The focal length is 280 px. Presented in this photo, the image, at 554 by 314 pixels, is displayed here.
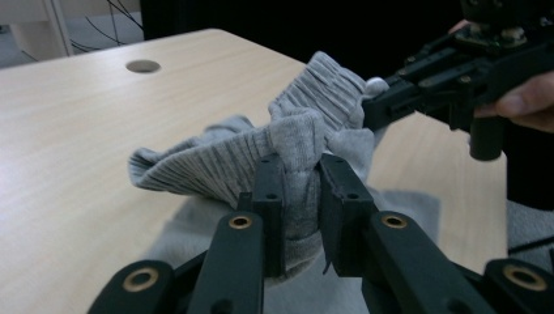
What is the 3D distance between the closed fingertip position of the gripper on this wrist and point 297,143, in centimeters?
1.3

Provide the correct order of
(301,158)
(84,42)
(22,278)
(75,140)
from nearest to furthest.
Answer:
(301,158)
(22,278)
(75,140)
(84,42)

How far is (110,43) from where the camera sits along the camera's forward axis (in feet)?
5.87

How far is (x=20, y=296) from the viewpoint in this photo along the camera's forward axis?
17.8 centimetres

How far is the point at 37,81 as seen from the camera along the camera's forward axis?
1.159ft

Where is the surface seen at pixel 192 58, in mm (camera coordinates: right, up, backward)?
(-146, 171, -490)

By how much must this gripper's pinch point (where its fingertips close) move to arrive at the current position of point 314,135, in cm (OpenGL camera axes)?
(0.7, 1.7, -1.2)

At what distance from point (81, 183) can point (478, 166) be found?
48.0 cm

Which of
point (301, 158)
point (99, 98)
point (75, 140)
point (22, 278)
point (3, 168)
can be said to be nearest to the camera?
point (301, 158)

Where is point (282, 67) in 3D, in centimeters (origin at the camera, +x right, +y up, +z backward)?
(1.1, 16.9, -53.4)

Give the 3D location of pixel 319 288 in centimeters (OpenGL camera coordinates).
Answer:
(3.2, -10.1, -21.7)

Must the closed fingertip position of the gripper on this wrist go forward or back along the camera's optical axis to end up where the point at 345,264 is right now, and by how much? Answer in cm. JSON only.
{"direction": "back", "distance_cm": 3.6}

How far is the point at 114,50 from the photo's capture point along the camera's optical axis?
1.505ft

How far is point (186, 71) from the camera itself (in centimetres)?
45.0

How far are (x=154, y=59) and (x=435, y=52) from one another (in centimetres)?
40.9

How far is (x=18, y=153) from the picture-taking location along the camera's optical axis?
10.33 inches

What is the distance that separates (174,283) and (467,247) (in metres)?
0.31

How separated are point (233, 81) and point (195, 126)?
13.7 centimetres

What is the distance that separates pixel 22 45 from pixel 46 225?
192.3 centimetres

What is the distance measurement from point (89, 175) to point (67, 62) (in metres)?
0.25

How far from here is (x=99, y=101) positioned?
1.138 ft

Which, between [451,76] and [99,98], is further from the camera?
[99,98]

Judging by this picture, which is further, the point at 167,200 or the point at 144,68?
the point at 144,68

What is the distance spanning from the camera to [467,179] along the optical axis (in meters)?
0.37

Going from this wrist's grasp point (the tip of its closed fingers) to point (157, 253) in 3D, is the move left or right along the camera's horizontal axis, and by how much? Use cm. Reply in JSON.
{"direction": "left", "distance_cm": 10.0}

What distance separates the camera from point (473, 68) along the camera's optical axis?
186 millimetres

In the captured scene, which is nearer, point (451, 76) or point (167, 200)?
point (451, 76)
